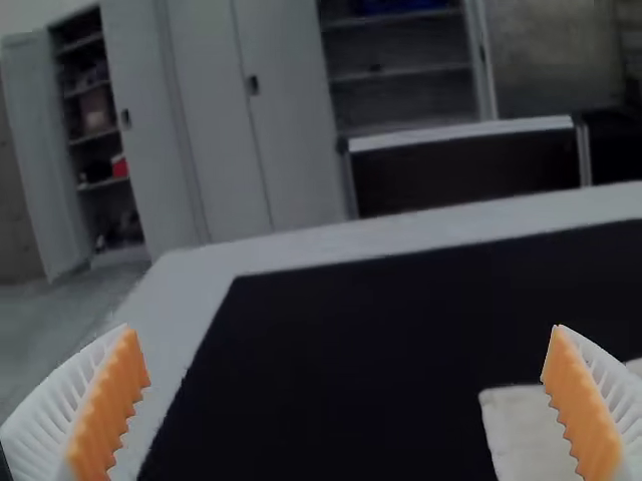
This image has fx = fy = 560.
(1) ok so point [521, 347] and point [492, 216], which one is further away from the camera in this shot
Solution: Point [492, 216], it's more distant.
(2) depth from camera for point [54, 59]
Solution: 340.8 cm from the camera.
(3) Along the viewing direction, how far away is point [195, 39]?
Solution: Looks like 333.0 cm.
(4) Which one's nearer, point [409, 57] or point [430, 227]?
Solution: Point [430, 227], it seems.
